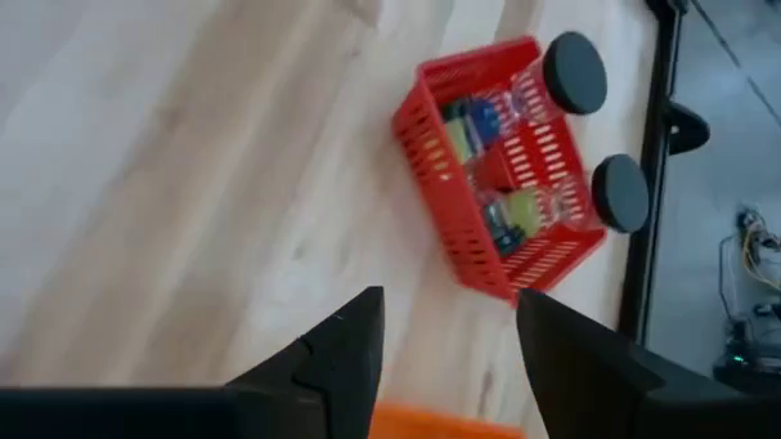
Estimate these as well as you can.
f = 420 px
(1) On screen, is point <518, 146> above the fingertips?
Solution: Yes
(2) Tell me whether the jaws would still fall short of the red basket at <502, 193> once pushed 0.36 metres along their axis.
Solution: No
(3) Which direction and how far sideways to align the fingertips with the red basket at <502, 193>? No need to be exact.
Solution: Right 0.05 metres
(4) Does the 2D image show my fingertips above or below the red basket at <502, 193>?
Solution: Below
